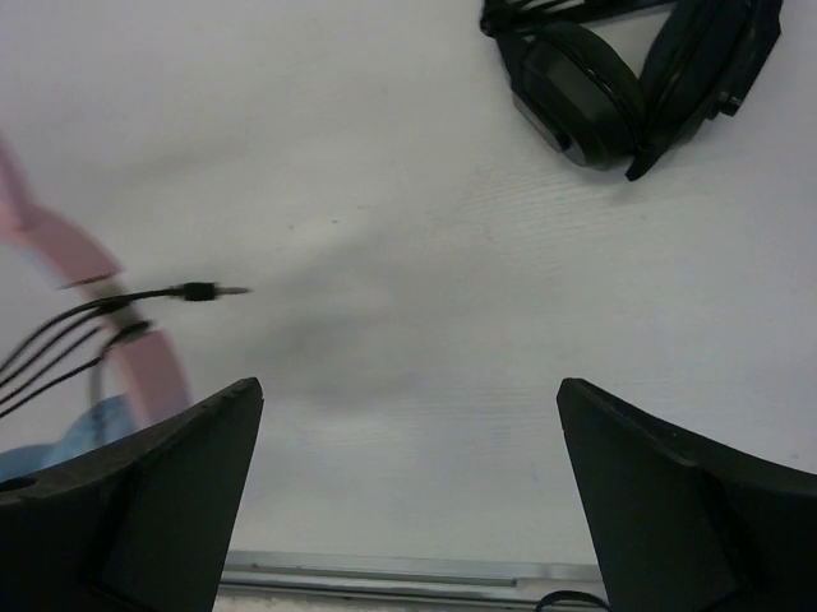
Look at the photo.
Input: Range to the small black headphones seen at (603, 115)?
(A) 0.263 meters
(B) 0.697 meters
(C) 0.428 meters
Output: (A)
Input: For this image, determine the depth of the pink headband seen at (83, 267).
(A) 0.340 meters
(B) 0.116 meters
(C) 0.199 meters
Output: (C)
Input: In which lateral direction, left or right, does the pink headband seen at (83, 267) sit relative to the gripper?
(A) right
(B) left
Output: (B)
